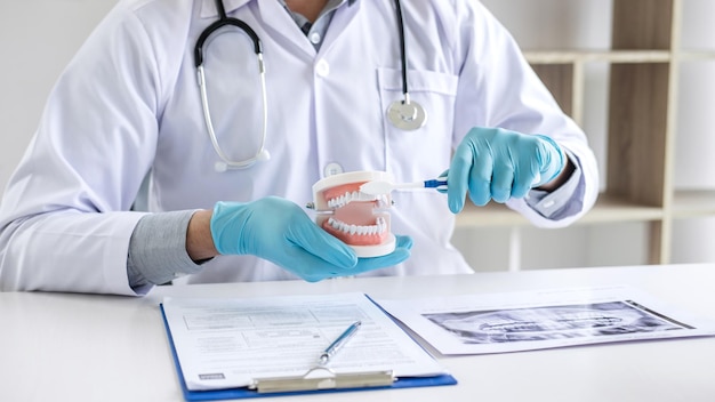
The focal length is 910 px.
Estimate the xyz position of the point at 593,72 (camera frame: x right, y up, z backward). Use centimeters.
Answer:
(70, 38, -270)

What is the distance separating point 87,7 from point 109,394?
167 cm

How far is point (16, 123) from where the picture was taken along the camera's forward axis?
229 centimetres

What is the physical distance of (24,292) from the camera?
4.01 feet

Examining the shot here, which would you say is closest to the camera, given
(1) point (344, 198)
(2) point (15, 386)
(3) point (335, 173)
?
(2) point (15, 386)

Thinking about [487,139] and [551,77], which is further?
[551,77]

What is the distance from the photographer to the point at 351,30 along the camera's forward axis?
4.94 feet

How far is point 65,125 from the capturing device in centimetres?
135

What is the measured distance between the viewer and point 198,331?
1.02 meters

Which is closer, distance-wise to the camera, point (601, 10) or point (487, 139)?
point (487, 139)

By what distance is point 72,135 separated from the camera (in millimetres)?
1343

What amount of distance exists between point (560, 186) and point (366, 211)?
1.73 ft

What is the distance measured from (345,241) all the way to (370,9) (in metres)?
0.58

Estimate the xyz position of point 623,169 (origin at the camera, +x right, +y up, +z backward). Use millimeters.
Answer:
(771, 91, -2650)

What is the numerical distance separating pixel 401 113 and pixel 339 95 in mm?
108

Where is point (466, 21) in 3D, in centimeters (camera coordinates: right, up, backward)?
(19, 32, -161)

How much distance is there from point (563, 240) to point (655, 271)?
1.46m

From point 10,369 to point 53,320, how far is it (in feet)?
0.60

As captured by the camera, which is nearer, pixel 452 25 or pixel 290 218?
pixel 290 218

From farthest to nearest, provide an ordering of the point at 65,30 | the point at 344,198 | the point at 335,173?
the point at 65,30 → the point at 335,173 → the point at 344,198

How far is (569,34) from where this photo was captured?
105 inches

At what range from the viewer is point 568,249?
283cm

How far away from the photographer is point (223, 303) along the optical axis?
115cm
